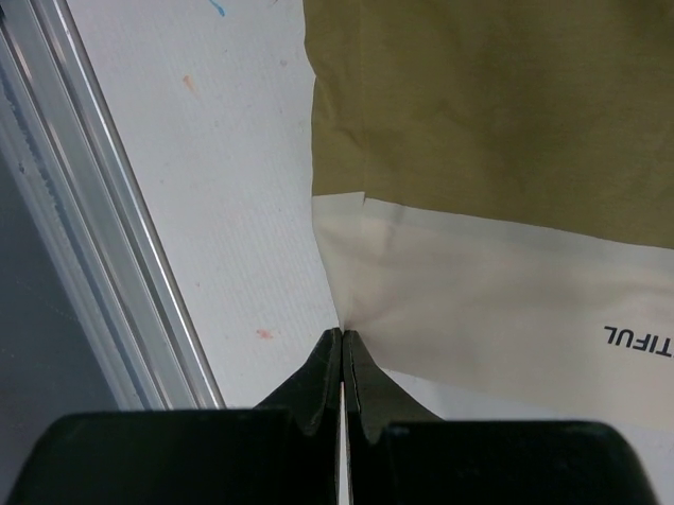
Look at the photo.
Checking: how far is the aluminium rail at column 103, row 242 from my camera right now?
=> 9.8 inches
The cream waistband at column 498, row 307 or point column 91, row 267: which one is nearer the camera?
=> the cream waistband at column 498, row 307
